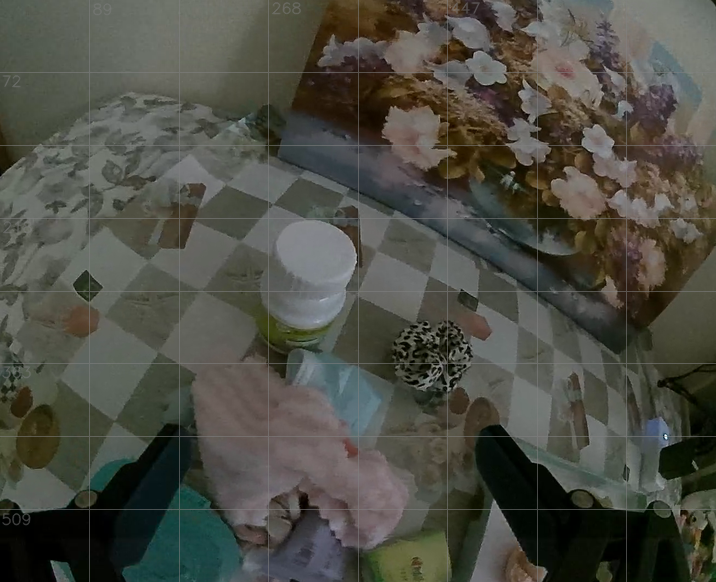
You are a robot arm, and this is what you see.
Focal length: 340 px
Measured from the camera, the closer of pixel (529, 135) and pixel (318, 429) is pixel (318, 429).
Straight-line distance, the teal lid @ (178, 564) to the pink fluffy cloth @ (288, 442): 3.5 inches.
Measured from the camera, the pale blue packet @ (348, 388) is 9.8 inches away.
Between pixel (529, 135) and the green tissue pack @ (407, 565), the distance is 16.8 inches.
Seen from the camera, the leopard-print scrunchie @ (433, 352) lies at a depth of 10.4 inches.
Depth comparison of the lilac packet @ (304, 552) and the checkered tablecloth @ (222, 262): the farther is the checkered tablecloth.
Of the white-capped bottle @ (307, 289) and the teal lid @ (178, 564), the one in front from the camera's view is the teal lid.
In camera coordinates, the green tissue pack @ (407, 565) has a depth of 6.9 inches.
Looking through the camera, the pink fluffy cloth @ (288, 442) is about 6.5 inches away.
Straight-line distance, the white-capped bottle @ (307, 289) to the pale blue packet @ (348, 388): 3.8 inches.
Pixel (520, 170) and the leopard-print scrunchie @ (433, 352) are 9.8 inches apart.
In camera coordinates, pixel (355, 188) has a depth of 16.4 inches.
